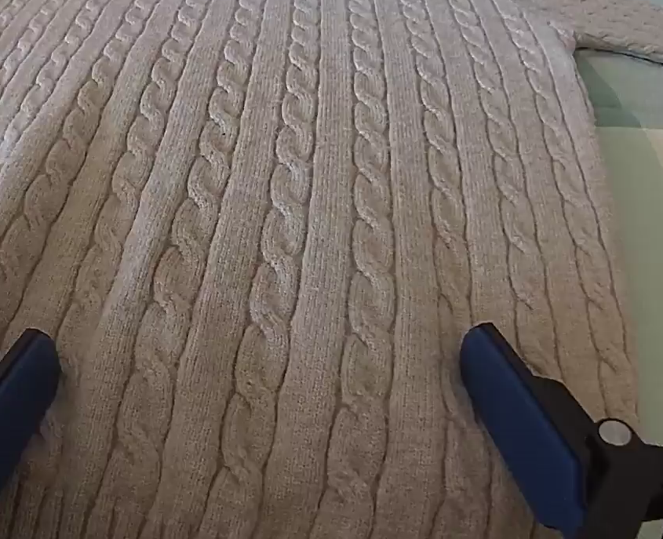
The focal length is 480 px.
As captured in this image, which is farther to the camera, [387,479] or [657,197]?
[657,197]

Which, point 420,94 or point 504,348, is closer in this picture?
point 504,348

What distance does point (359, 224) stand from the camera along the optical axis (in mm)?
139

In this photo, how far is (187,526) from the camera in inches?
3.58

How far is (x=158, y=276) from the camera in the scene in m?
0.124

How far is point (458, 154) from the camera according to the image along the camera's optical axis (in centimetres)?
15.8

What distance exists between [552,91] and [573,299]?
103 millimetres

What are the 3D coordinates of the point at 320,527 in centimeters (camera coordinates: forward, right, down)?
(9.4, -0.1, 5.6)

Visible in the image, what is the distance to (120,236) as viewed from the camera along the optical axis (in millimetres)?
130

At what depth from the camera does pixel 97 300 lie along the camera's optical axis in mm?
118

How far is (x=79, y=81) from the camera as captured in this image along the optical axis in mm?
165

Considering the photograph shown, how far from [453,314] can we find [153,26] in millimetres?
184

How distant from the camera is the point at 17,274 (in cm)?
11.6

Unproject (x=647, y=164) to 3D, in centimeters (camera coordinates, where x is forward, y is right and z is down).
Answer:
(17.4, 13.9, -3.9)

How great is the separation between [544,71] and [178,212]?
0.554ft

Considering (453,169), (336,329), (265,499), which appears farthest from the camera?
(453,169)

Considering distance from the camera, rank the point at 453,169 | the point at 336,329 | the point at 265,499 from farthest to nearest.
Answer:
1. the point at 453,169
2. the point at 336,329
3. the point at 265,499

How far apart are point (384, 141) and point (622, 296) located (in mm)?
94

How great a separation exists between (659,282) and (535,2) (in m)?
0.195

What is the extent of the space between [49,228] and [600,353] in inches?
6.39

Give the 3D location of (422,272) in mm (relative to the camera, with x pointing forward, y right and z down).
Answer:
(132, 25, 1)

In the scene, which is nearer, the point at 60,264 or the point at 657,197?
the point at 60,264

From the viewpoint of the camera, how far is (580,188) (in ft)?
0.493
